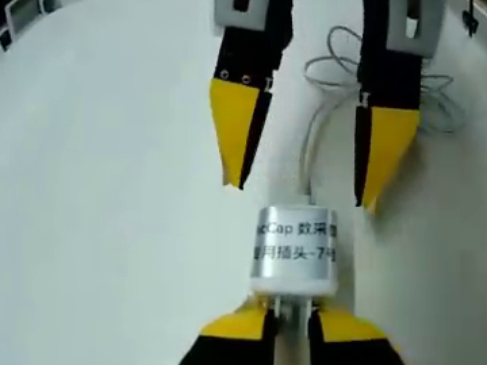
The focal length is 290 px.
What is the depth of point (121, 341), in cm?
11.7
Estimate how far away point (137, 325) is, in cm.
12.4
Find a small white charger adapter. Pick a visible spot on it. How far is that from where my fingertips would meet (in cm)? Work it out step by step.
Where the fingertips would meet: pixel (279, 283), depth ≈ 12.4 cm
Small white charger adapter: pixel (295, 252), depth ≈ 10.4 cm
Ahead = object depth - fingertip depth = 10.4 - 12.4 = -2.0 cm
Right of the fingertips ≈ 0.6 cm
Down from the fingertips ≈ -2.1 cm
Distance = sqrt(ahead^2 + right^2 + down^2) = sqrt((-2.0)^2 + 0.6^2 + (-2.1)^2) = 3.0 cm
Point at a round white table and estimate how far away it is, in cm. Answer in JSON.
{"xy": [76, 177], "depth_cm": 18.5}
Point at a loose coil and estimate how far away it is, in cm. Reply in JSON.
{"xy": [332, 73], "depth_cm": 23.2}
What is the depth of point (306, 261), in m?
0.101
